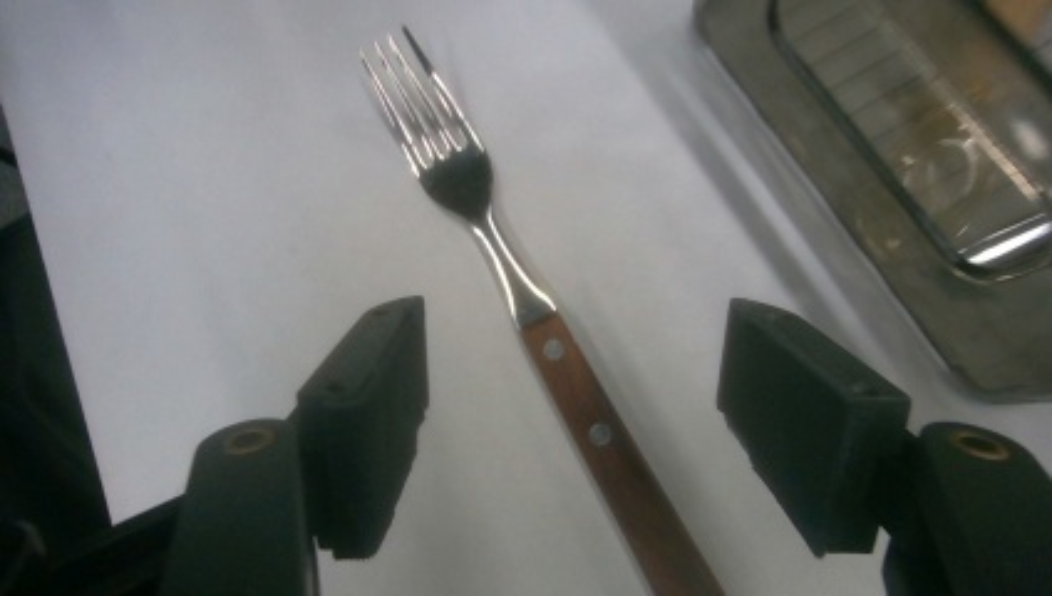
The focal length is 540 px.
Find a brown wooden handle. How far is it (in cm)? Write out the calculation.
Pixel: (671, 559)
Opposite edges: (593, 476), (638, 450)
Span in pixels = √((638 − 593)² + (476 − 450)²) = 52 px
Physical span ≈ 1.5 cm
Depth = focal length × physical span ÷ span in pixels = 540 × 1.5 ÷ 52 = 15.6 cm
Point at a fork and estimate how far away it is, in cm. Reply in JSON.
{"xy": [432, 130], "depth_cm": 18.7}
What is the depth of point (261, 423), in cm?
7.0
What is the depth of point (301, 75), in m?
0.200
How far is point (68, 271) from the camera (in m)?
0.196
